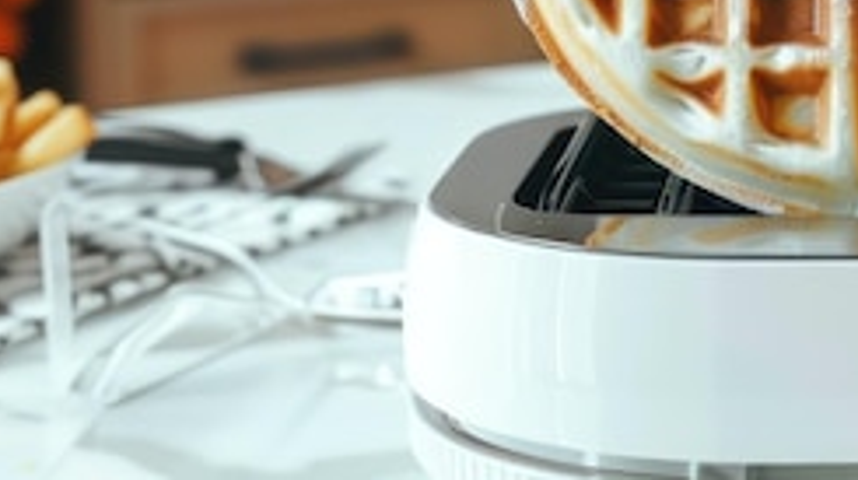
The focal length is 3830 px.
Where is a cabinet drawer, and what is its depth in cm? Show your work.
Position in the image: (313, 36)
Opposite edges: (117, 57), (520, 19)
Size in pixels = sqrt((520 - 117)^2 + (57 - 19)^2) = 405 px
Actual size: about 43.9 cm
Depth = focal length * actual size / size in pixels = 3830 * 43.9 / 405 = 415.2 cm
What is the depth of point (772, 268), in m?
1.96
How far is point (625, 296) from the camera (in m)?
1.96
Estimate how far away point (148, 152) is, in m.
2.34
